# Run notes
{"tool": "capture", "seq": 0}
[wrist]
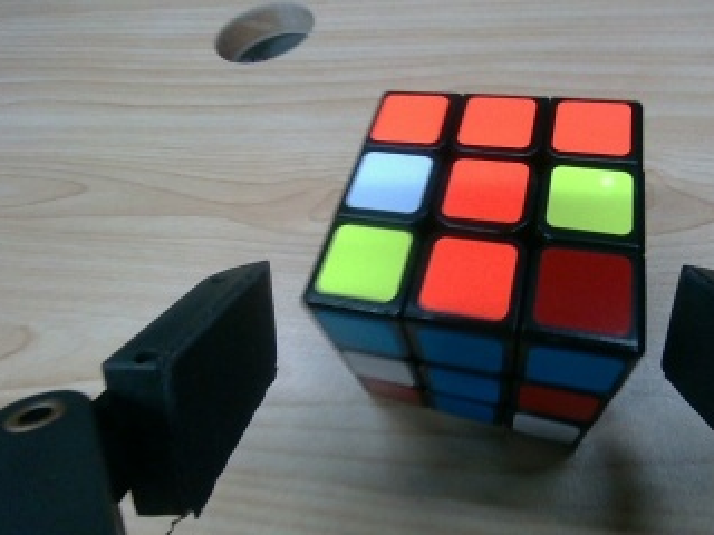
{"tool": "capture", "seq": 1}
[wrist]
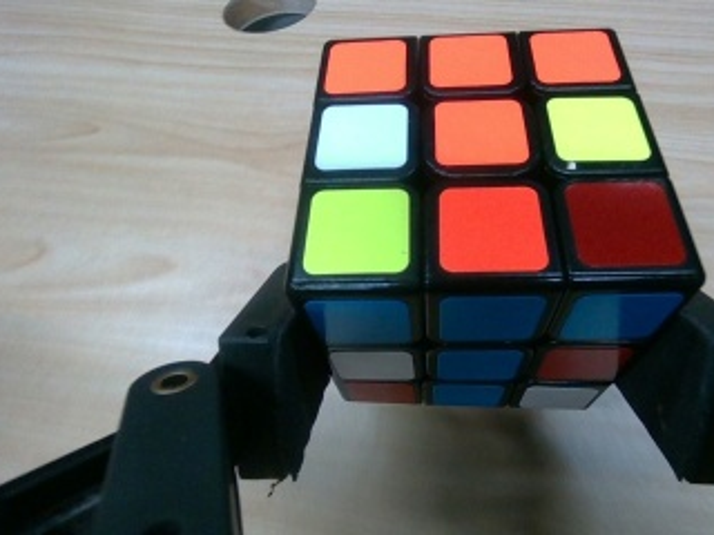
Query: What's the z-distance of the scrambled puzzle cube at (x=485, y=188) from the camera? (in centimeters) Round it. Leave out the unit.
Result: 7
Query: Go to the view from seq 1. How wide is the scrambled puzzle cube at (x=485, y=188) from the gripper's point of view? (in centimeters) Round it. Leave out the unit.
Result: 5
